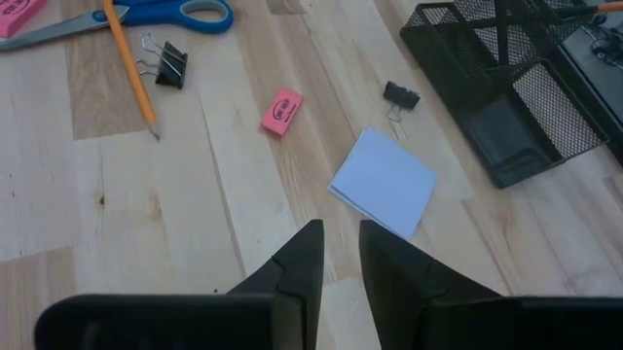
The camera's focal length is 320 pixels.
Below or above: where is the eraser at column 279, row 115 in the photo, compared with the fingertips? The eraser at column 279, row 115 appears above the fingertips in the photo.
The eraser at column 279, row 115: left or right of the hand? From what I can see, left.
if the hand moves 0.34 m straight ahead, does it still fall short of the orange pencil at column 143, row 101 no
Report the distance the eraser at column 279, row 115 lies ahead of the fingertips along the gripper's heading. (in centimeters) 16.8 cm or so.
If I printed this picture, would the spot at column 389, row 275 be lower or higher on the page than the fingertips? The spot at column 389, row 275 is lower in the picture.
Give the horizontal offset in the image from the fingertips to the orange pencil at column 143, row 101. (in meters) Looks like 0.138 m left.
